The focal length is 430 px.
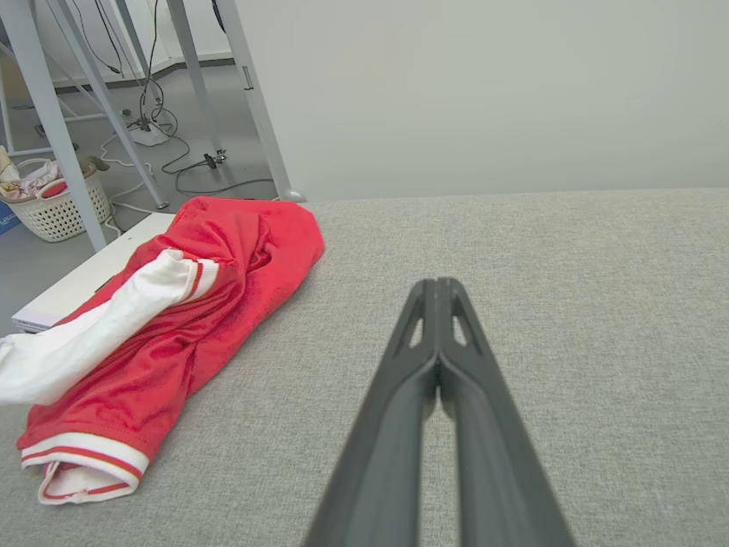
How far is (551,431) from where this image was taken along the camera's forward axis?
0.219m

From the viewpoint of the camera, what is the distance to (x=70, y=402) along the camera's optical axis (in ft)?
0.888

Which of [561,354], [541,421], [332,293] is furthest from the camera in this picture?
[332,293]

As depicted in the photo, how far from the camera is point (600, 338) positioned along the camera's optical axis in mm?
256

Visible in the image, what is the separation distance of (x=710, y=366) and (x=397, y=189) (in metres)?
0.554

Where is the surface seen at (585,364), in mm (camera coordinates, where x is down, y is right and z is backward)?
(56, 135, -244)

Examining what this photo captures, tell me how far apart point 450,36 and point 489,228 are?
32.3 centimetres

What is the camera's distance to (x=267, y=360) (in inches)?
11.82

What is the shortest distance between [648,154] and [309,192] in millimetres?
553

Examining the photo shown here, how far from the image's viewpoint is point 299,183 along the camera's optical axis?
76.2 centimetres

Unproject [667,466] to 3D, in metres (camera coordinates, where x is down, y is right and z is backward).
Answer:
(0.097, 0.151, -0.193)

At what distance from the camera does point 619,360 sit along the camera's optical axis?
0.791 ft

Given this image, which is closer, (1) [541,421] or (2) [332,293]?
(1) [541,421]

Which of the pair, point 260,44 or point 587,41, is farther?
point 260,44

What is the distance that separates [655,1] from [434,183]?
0.380m

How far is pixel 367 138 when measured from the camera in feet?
2.204

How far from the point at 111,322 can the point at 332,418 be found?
0.456 feet

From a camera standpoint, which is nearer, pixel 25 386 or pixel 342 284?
pixel 25 386

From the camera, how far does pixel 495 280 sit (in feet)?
1.037

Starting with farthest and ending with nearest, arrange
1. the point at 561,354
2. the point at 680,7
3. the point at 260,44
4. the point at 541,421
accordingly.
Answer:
the point at 260,44, the point at 680,7, the point at 561,354, the point at 541,421

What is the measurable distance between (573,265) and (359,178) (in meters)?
0.471

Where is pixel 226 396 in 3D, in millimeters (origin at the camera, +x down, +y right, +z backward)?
(79, -88, -285)

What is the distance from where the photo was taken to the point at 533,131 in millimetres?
593
